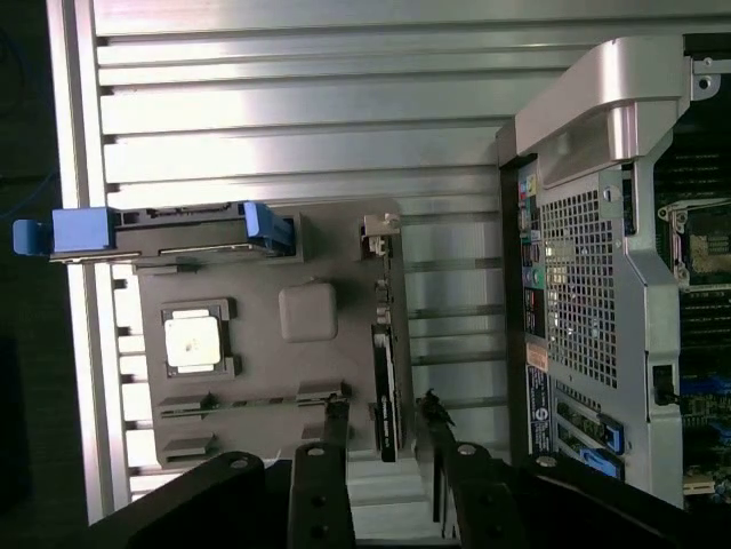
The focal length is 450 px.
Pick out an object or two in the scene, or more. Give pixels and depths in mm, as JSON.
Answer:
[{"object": "gpu", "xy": [387, 382], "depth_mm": 301}]

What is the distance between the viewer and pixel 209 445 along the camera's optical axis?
0.363m

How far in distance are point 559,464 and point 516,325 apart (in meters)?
0.281

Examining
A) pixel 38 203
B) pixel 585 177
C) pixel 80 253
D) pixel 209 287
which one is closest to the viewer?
pixel 80 253

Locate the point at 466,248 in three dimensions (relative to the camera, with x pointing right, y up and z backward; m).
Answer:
(0.086, 0.026, -0.381)

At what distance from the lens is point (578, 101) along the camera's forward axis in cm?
23.6

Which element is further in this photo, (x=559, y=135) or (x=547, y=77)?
(x=547, y=77)

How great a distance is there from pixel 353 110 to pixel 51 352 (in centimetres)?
127.1

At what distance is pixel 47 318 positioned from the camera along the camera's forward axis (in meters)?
1.238

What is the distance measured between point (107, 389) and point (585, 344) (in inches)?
14.55

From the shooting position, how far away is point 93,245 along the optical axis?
0.213 meters

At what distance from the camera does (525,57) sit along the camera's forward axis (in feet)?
1.231

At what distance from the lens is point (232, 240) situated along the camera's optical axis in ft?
0.722

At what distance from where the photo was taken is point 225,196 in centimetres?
37.4

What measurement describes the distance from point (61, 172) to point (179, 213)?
0.227m

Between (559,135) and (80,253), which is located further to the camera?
(559,135)

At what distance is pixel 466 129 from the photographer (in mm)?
376

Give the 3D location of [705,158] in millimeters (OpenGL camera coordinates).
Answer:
(277, 99, -362)
